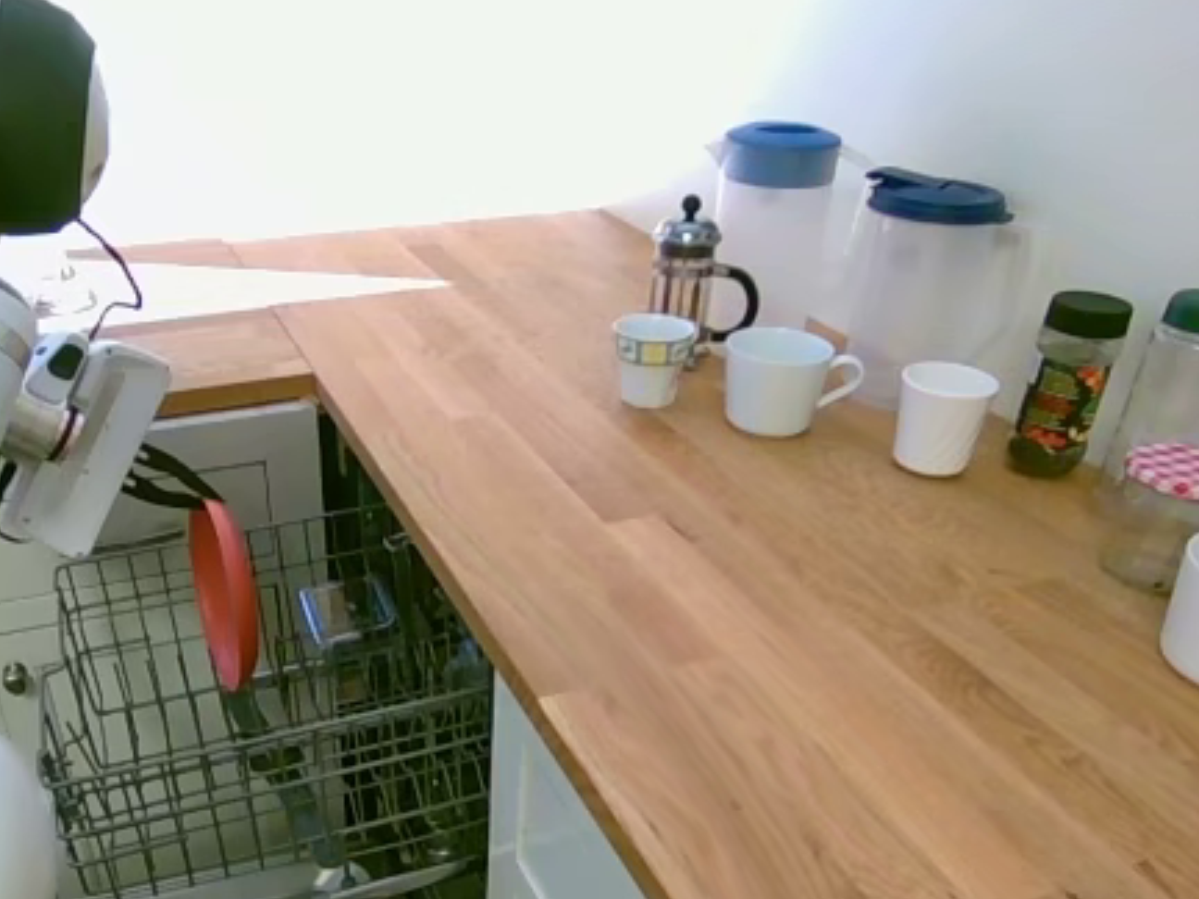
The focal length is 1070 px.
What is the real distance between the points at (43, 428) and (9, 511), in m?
0.09
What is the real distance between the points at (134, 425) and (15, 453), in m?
0.11
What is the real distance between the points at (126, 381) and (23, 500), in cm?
13.9
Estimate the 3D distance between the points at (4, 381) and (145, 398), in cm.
17.9
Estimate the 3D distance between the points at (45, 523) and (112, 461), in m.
0.08
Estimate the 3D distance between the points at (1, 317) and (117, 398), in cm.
16.6
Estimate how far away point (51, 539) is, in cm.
96.4
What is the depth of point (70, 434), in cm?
93.6
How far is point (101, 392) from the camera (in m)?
0.95
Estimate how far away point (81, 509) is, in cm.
97.1
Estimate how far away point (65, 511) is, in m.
0.96
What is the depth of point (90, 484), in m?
0.97
